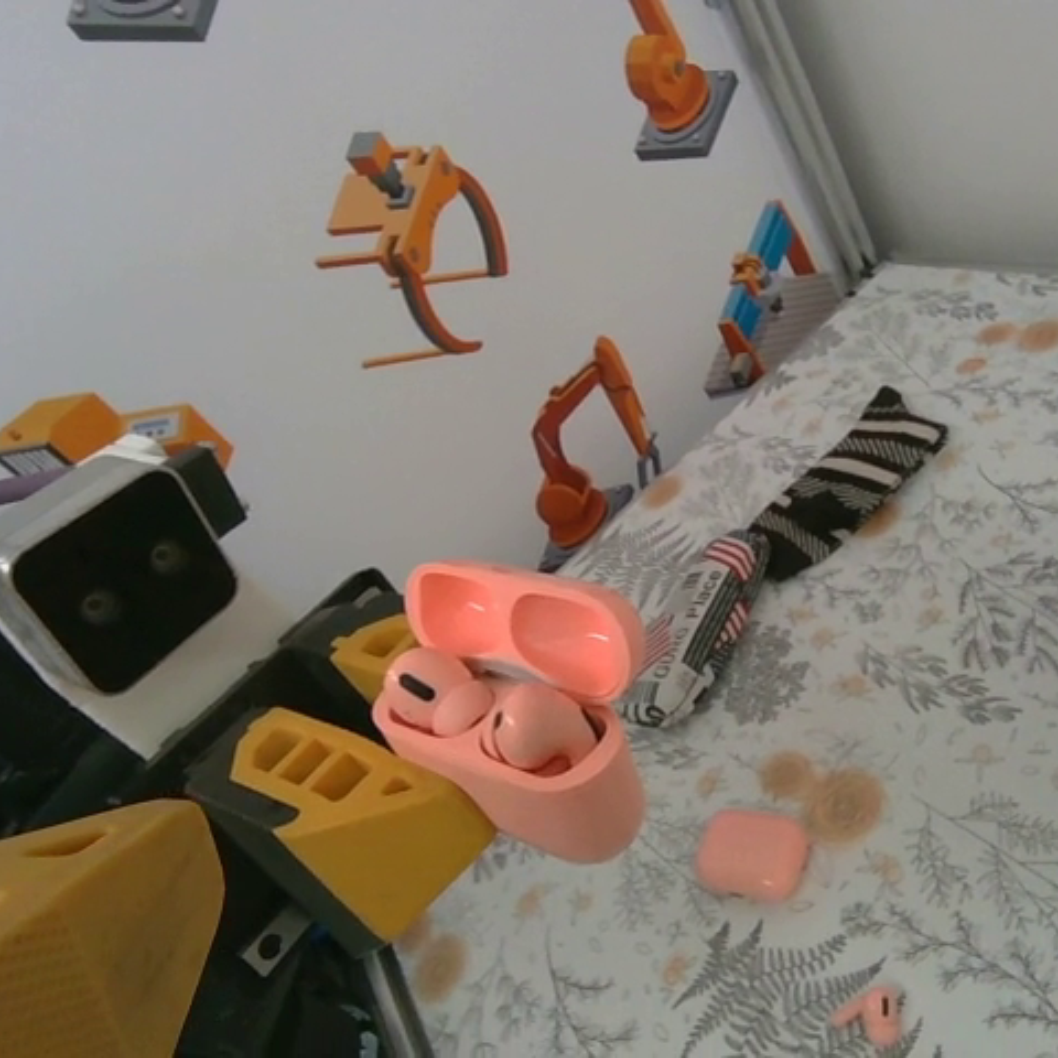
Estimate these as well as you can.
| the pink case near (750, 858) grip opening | 5.8 cm |
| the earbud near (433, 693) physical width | 2.0 cm |
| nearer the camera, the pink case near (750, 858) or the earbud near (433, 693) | The earbud |
